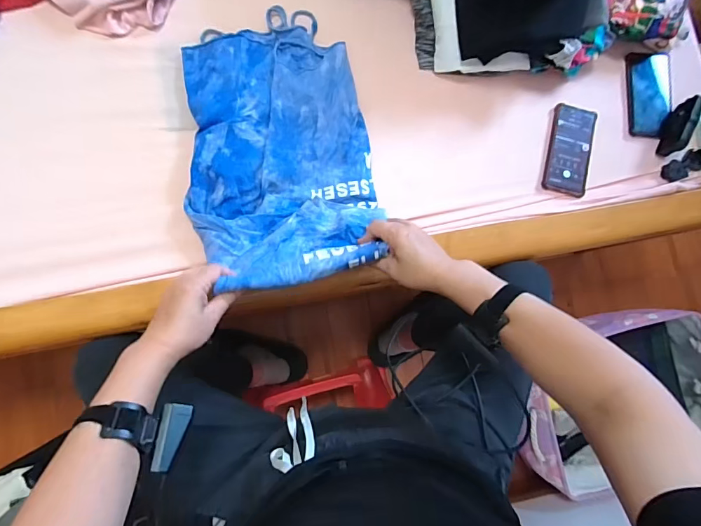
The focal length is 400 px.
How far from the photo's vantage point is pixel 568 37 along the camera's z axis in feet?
2.13

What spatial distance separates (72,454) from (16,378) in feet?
2.62

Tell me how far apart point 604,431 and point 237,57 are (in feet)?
2.33

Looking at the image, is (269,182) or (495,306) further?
(269,182)

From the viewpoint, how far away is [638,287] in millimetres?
1267

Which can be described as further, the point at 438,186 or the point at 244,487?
the point at 438,186

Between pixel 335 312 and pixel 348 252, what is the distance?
0.60 m

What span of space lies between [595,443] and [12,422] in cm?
121.3

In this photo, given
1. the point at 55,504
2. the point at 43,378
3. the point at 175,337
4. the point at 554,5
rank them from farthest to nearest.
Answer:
the point at 43,378 → the point at 554,5 → the point at 175,337 → the point at 55,504

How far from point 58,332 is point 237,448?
12.48 inches

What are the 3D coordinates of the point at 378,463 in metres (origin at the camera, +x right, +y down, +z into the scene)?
(0.029, 0.205, 0.411)

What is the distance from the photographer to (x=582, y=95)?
747 mm

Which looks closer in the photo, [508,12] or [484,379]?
[484,379]

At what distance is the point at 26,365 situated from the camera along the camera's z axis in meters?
0.96

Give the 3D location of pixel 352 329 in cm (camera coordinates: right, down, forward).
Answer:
(0.7, 18.7, 112.8)

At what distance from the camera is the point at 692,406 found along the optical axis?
1107 millimetres

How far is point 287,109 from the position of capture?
67.7cm

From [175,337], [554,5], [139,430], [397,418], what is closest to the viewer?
[139,430]

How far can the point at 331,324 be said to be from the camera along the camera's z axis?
1131 millimetres

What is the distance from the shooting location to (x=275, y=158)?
2.120 feet

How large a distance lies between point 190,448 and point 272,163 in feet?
1.43

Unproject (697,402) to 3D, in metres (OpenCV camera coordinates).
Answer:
(0.937, 0.376, 1.090)

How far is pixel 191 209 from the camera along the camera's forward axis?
0.64 meters
